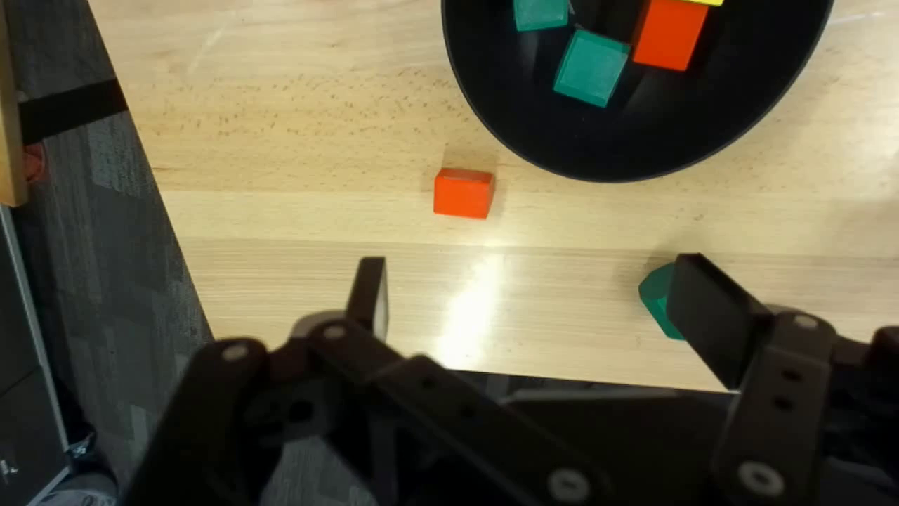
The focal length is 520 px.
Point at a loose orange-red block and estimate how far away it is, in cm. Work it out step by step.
Pixel: (463, 197)
Endpoints: (433, 190), (492, 197)
Size in pixels = √((492 − 433)² + (197 − 190)²) = 59 px
Real size ≈ 4.0 cm
Distance from the camera = focal length × real size / size in pixels = 520 × 4.0 / 59 = 35.3 cm
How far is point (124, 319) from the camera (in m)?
1.763
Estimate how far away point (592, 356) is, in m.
0.414
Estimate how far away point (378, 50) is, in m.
0.333
